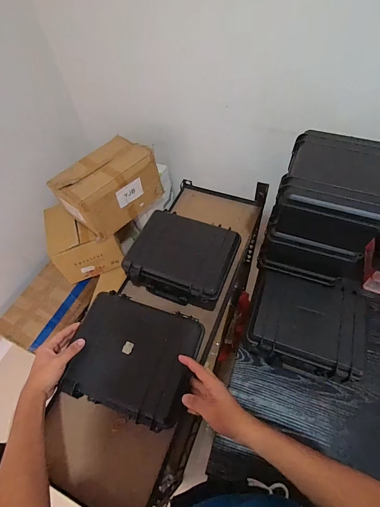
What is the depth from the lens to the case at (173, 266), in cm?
77.0
